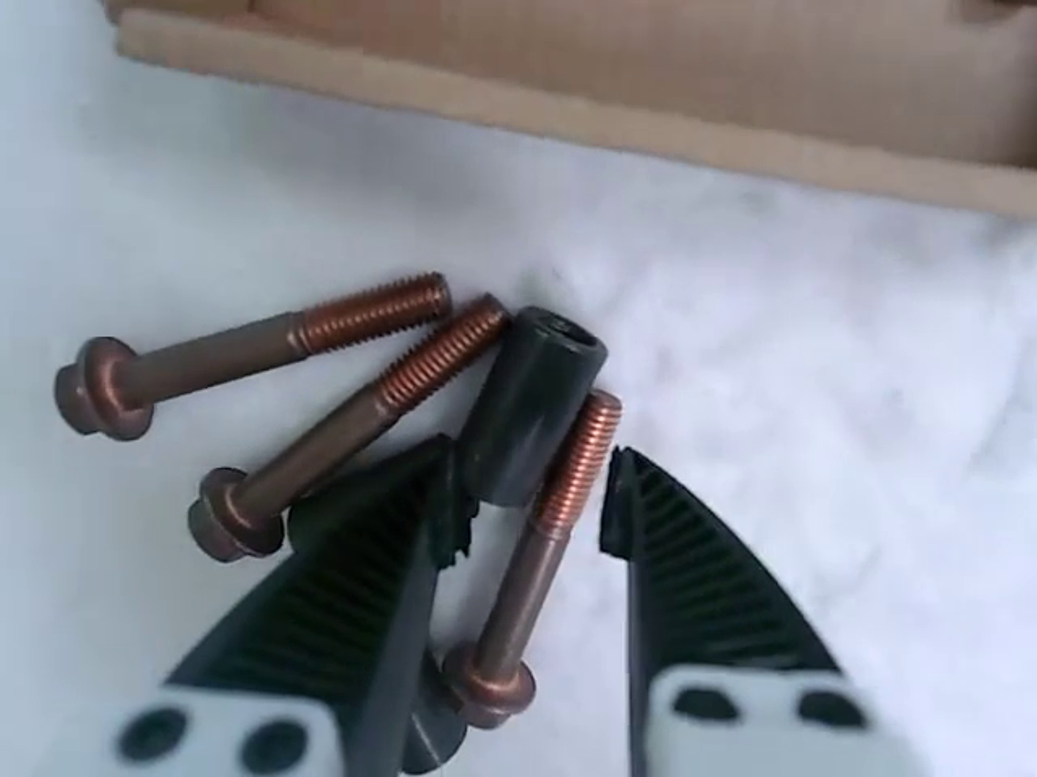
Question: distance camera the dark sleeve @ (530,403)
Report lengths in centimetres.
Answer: 13.0cm

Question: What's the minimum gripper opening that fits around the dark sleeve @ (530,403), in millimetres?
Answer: 18mm

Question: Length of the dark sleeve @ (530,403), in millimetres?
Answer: 37mm

